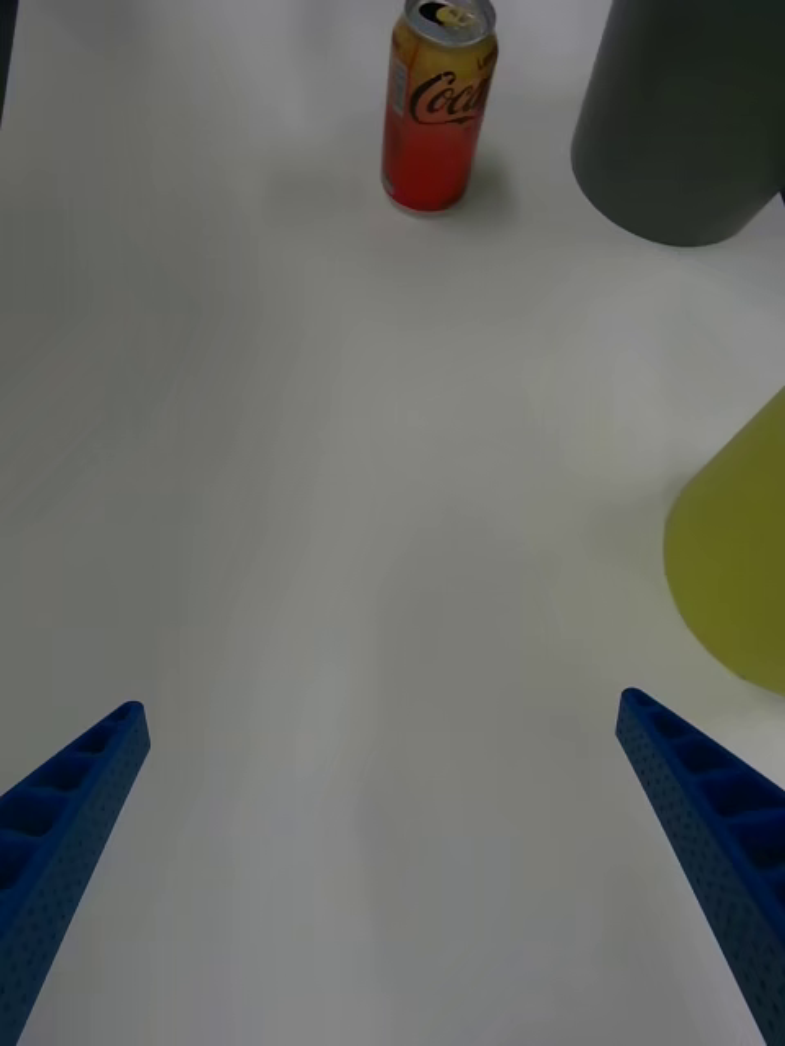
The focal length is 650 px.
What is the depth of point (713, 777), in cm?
13.0
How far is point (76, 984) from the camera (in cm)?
27.9
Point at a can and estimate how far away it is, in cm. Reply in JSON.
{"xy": [432, 102], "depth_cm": 37.2}
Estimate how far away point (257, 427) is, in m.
0.382
